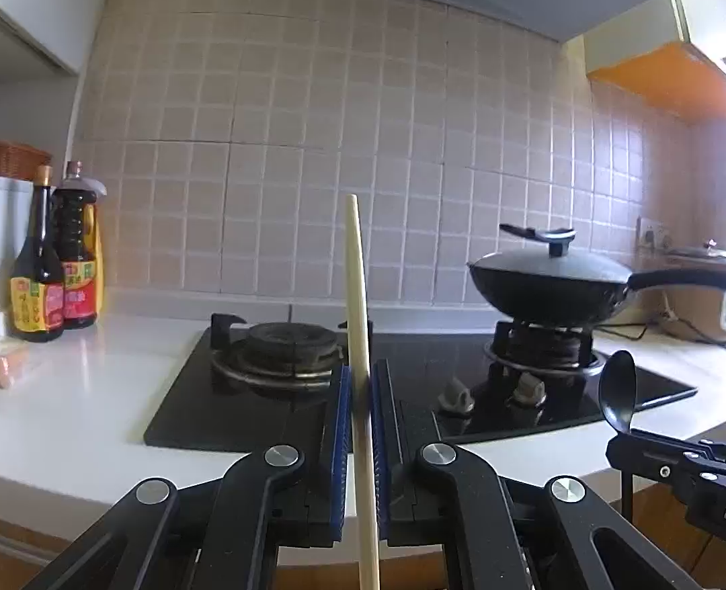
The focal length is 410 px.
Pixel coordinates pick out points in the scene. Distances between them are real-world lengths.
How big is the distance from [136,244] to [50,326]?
28.8cm

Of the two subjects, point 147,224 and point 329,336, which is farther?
point 147,224

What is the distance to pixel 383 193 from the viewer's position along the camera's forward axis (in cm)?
83.8

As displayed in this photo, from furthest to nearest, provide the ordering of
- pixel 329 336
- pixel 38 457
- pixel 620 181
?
pixel 620 181 > pixel 329 336 > pixel 38 457

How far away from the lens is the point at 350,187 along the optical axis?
0.82 metres

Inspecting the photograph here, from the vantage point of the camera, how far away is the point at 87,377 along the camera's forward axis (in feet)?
1.36

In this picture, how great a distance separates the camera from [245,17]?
27.93 inches

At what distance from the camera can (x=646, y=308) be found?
101.5 cm

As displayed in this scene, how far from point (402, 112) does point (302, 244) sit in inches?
13.97

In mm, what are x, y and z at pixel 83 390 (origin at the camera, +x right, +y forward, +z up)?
(-315, 381, -112)

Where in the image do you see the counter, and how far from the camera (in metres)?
(47, 425), 0.291 metres

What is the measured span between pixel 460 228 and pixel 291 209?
1.213 feet

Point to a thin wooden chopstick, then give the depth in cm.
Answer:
(358, 312), 13.5 cm

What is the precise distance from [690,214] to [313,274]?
125.4 centimetres

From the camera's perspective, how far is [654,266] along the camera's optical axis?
3.317 ft

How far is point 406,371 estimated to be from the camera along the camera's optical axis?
569mm

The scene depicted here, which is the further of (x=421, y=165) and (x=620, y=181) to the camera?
(x=620, y=181)

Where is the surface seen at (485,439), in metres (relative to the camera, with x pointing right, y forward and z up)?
(0.121, 0.380, -0.144)

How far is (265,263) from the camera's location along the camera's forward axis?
2.658ft
